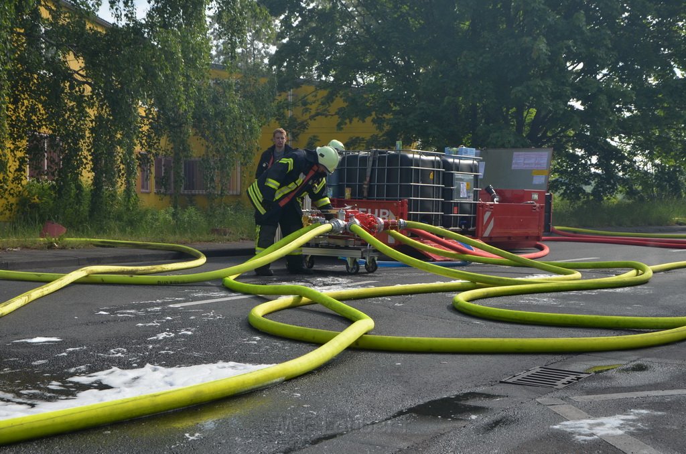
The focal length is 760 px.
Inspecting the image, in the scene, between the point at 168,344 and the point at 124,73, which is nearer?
the point at 168,344

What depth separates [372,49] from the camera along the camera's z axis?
24.7 metres

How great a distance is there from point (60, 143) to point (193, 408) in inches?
452

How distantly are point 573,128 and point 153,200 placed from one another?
13.4 meters

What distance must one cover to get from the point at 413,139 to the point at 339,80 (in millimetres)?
3244

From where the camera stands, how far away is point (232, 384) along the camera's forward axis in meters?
3.58

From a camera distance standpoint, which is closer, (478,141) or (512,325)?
(512,325)

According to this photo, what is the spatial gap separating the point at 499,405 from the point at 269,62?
73.7ft

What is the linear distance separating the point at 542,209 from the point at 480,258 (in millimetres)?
5364

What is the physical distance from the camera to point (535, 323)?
19.3ft

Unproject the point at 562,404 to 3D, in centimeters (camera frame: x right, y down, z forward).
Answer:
(107, 87, 367)

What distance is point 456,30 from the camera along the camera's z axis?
76.5 feet

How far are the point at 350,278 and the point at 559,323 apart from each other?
3.73 m

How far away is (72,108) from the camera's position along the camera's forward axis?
534 inches

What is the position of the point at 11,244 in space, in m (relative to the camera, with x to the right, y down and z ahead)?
(-4.94, 0.25, 11.24)

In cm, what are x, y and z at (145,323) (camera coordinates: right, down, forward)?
(-150, 73, 575)

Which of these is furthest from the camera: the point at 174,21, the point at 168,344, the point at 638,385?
the point at 174,21

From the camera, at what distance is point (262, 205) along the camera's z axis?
9.34 m

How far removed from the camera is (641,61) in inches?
926

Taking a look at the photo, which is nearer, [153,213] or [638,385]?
[638,385]

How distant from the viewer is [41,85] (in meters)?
13.3

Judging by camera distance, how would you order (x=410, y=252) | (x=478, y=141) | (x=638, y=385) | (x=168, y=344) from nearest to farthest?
(x=638, y=385), (x=168, y=344), (x=410, y=252), (x=478, y=141)

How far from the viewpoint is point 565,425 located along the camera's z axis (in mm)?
3340
